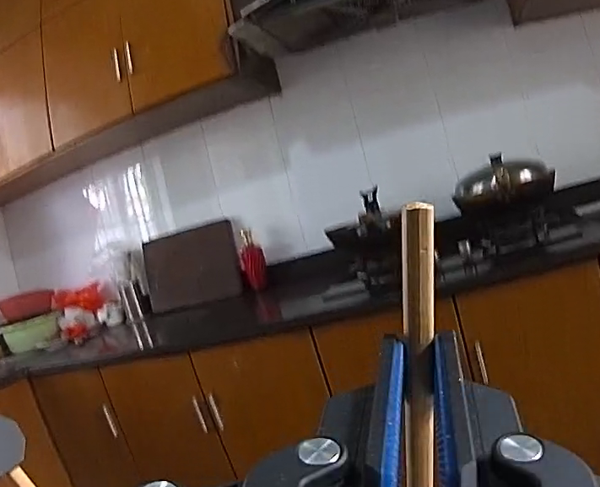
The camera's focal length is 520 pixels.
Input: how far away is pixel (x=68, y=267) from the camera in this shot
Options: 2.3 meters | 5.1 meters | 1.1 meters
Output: 2.3 meters
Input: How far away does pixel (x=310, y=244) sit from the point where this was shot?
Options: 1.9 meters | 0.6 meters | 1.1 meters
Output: 1.9 meters
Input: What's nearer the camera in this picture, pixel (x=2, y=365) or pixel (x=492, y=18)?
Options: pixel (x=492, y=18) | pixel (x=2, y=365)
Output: pixel (x=492, y=18)
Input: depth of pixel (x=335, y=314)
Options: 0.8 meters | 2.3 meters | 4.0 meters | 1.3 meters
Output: 1.3 meters
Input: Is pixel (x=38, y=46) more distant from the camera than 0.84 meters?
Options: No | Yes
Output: Yes
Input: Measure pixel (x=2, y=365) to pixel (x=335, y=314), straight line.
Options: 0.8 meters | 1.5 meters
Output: 1.5 meters
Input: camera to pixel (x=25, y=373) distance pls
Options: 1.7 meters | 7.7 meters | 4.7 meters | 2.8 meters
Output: 1.7 meters
